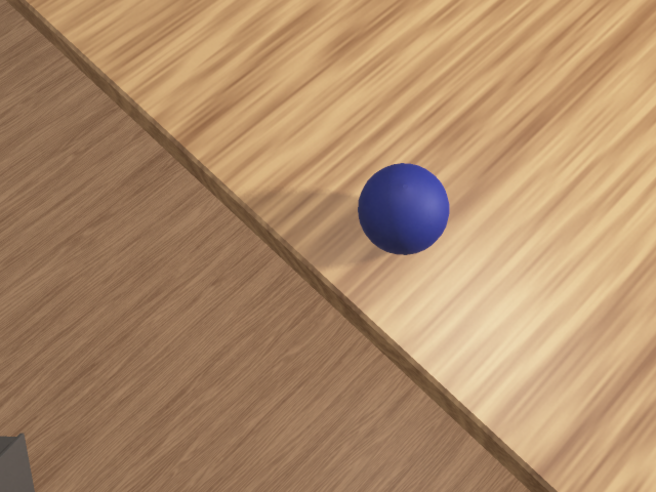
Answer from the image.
Q: How much left-right adjustment before the fingers are lined up with the ball at pixel (403, 209)?
A: 0.005 m to the right
Q: How much left-right adjustment before the fingers are lined up with the spot at (462, 51)?
A: 0.037 m to the right
Q: How much left-right adjustment before the fingers are lined up with the spot at (530, 210)?
A: 0.069 m to the right
Q: gripper pushed 0.084 m where it points... still short of the ball at pixel (403, 209)?
A: yep
